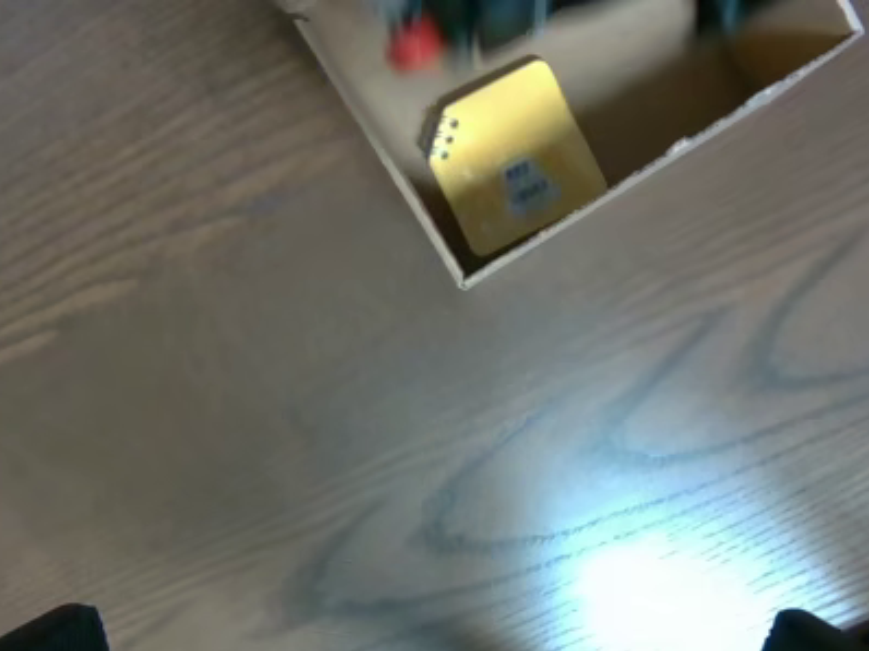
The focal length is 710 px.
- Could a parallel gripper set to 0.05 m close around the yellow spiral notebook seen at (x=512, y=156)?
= no
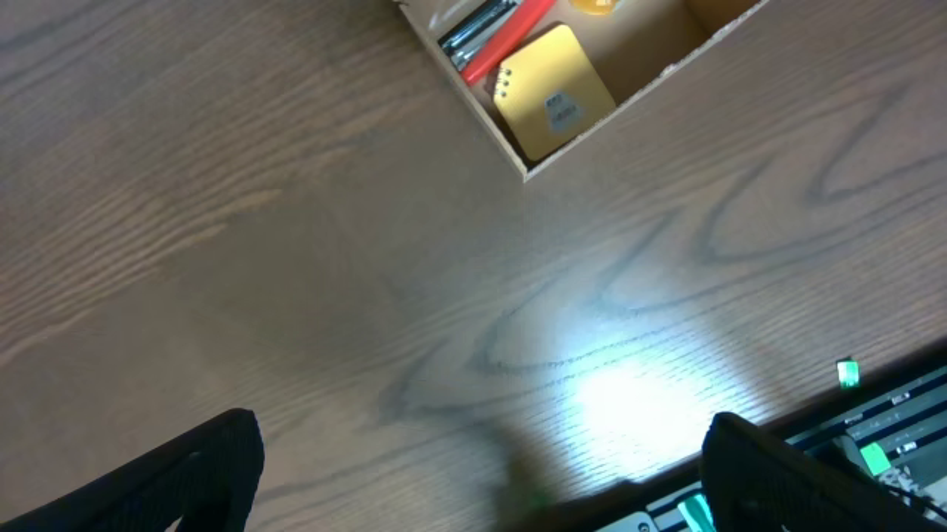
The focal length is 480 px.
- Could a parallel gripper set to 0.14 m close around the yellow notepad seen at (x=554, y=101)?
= yes
